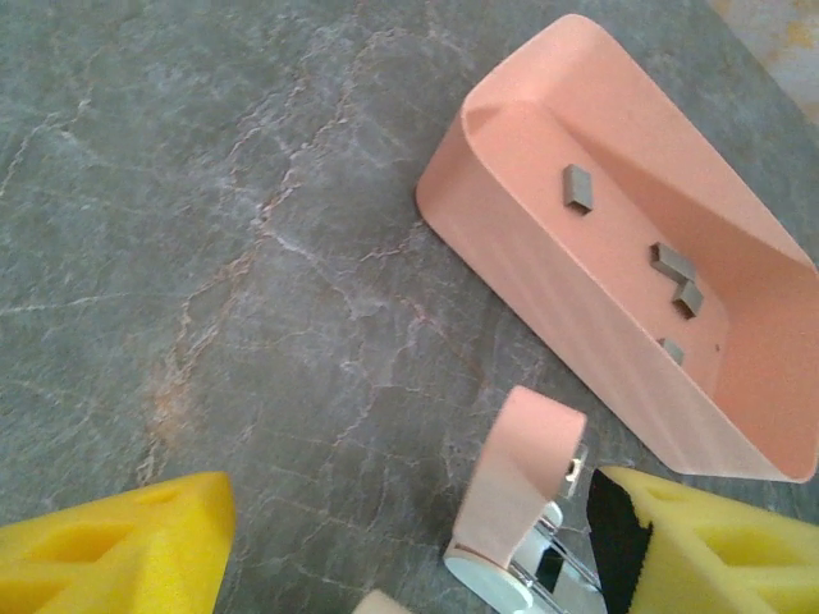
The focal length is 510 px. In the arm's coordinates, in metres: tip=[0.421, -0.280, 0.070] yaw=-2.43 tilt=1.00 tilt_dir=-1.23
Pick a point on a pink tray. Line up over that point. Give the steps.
Pink tray: at (570, 101)
Where the gripper would land: (315, 512)
Offset right in the picture ≈ 0.109 m
Offset up in the picture ≈ 0.191 m
Picture right, in the arm's axes = (cos(yaw), sin(yaw)) = (cos(-2.43), sin(-2.43)) = (-0.757, -0.653)
Picture up, in the arm's axes = (-sin(yaw), cos(yaw)) = (0.653, -0.757)
Move = offset right * picture right + offset up * picture up = 0.109 * (-0.757, -0.653) + 0.191 * (0.653, -0.757) = (0.042, -0.216) m
Target = tip + move = (0.421, -0.280) + (0.042, -0.216) = (0.463, -0.496) m
Length of the move = sqrt(0.042^2 + (-0.216)^2) = 0.220 m
Lined up before moving (within 0.02 m)? 0.220 >= 0.02, so no
